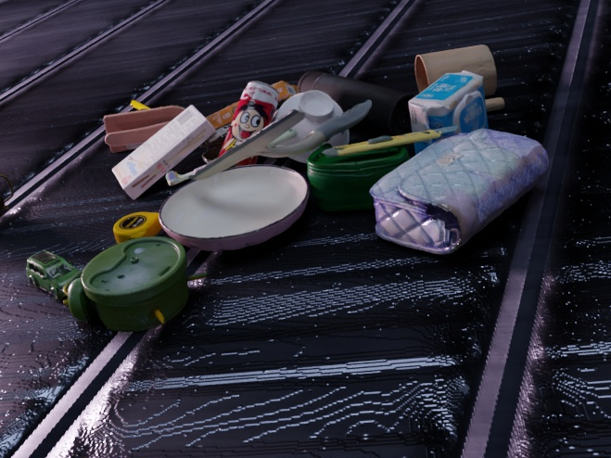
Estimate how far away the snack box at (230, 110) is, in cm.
129.9
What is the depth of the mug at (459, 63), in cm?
128.0
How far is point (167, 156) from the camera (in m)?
1.234
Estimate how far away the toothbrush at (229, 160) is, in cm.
115.1
